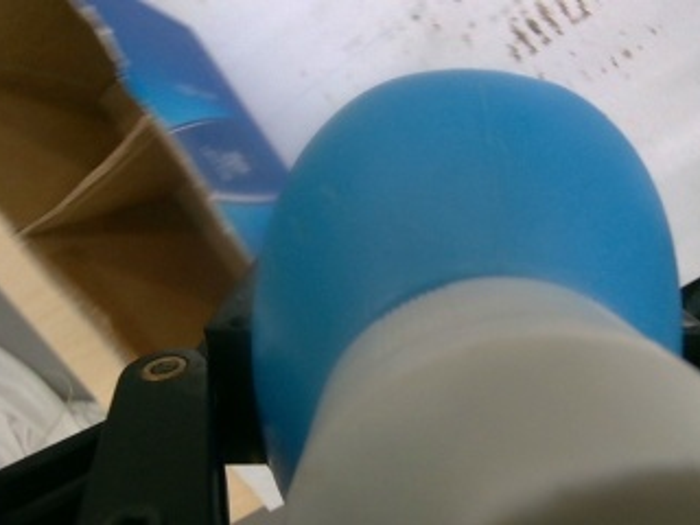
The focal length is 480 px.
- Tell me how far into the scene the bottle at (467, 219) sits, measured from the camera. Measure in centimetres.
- About 7.7 cm.
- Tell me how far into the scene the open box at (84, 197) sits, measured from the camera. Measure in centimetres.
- About 25.2 cm.
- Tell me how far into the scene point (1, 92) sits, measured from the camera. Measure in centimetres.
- About 29.5 cm.
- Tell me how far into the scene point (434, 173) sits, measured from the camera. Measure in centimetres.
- About 8.1 cm.
